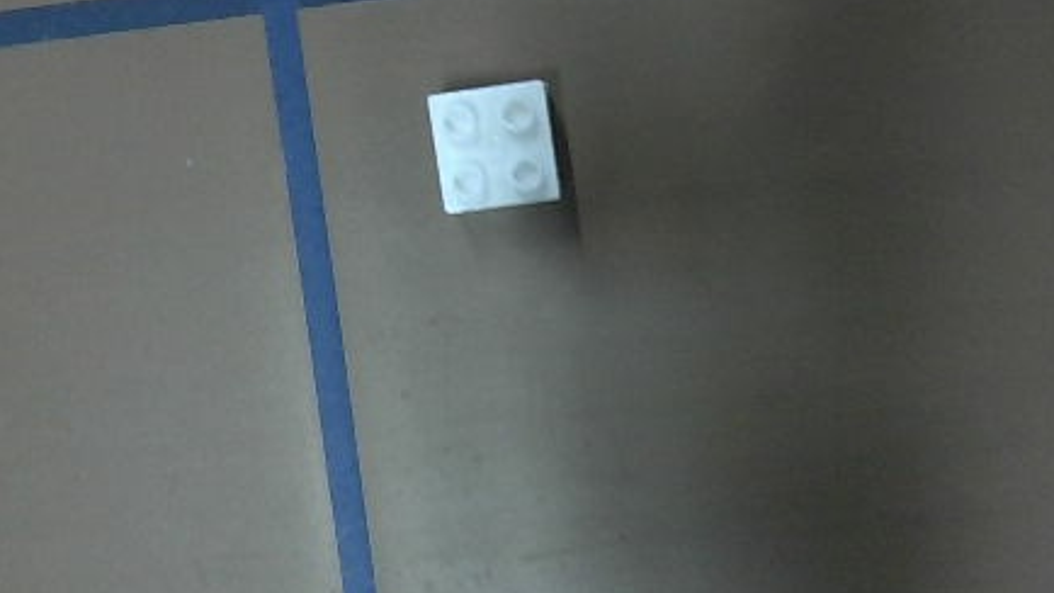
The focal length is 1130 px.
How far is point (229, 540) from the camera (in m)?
0.35
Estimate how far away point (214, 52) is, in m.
0.33
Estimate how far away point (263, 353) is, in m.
0.34
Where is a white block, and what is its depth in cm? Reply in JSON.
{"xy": [496, 156], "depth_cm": 31.0}
